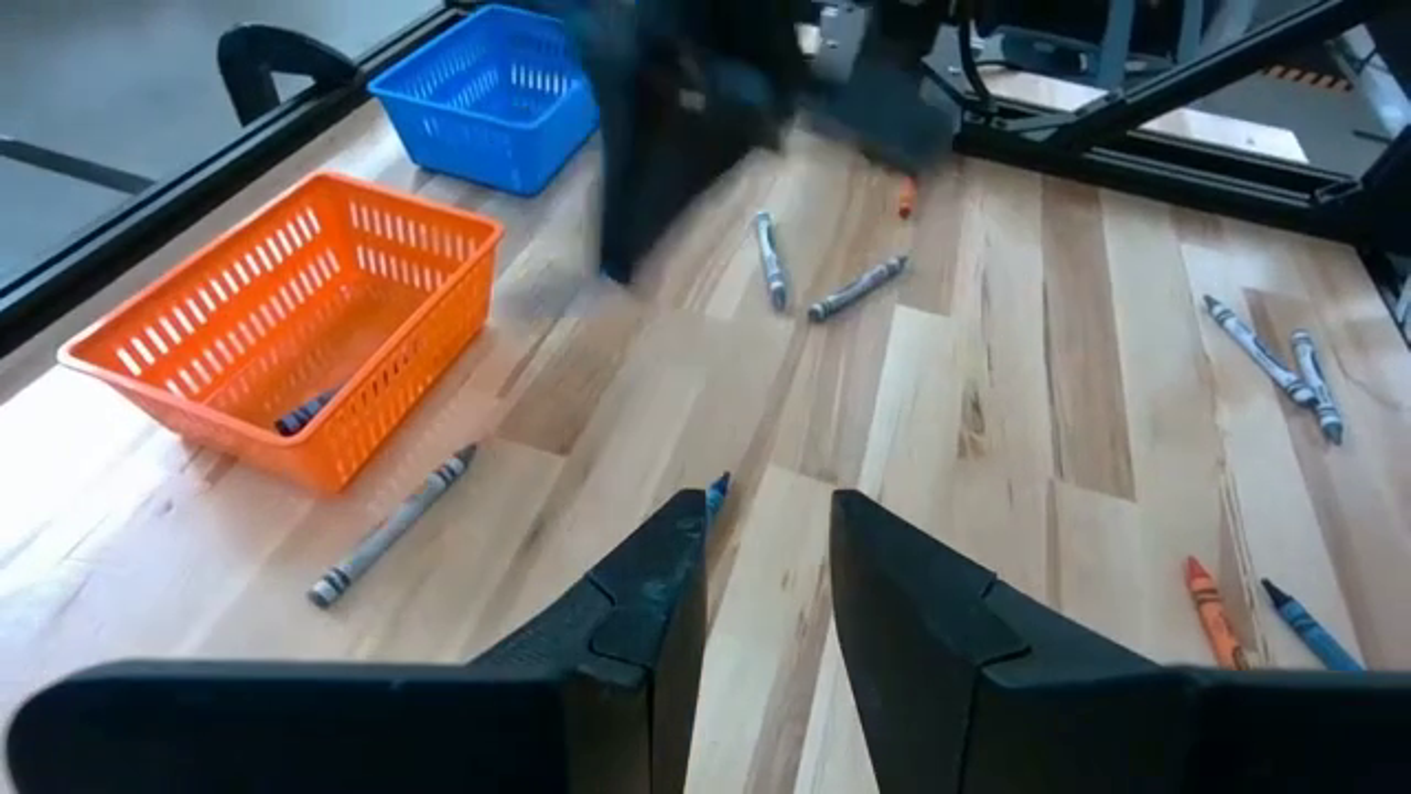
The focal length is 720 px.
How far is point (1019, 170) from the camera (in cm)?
54.9
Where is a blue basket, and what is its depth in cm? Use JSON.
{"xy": [488, 95], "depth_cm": 54.2}
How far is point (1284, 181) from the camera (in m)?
0.545
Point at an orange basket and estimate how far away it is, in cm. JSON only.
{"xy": [331, 298], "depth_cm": 38.6}
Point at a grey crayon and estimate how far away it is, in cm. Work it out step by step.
Position in the image: (325, 592)
Endpoints: (314, 603), (472, 446)
Size in pixels = √((472 - 314)² + (603 - 446)²) = 223 px
Actual size ≈ 9.0 cm
Distance = focal length · actual size / size in pixels = 720 · 9.0 / 223 = 29.1 cm
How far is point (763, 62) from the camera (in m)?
0.232
